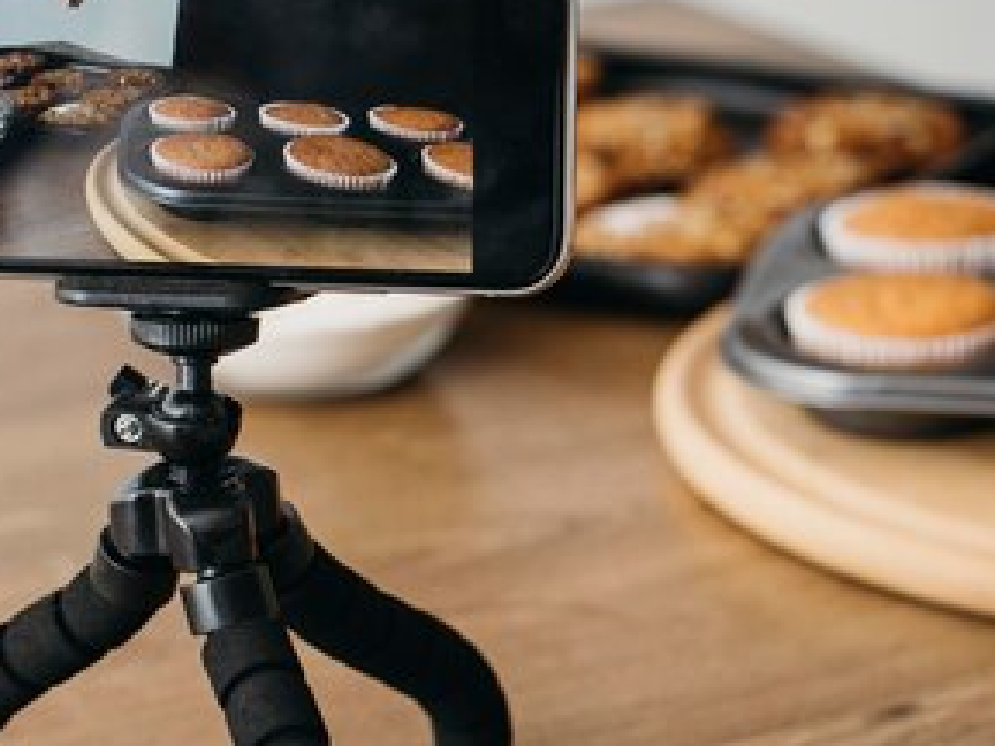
Prompt: How far from the camera would you say the paper cupcake liner near [934, 250] is? (Unit: inches)
Response: 43.6

Prompt: Which one's nearer, the smartphone or the white bowl?
Response: smartphone

